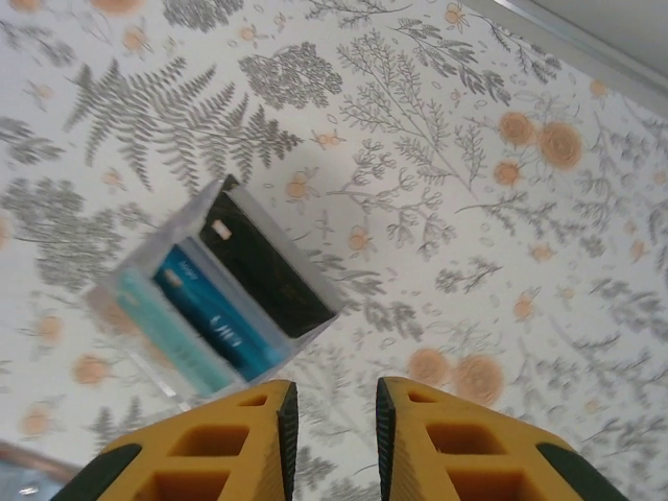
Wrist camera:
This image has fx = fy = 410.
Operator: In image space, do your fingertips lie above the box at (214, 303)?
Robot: No
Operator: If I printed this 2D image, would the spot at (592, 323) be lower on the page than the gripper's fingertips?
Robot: No
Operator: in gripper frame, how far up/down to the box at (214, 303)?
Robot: 56 millimeters down
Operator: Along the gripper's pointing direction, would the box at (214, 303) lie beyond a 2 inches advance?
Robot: Yes
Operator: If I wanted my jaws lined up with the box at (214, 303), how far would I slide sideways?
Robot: 68 millimeters left
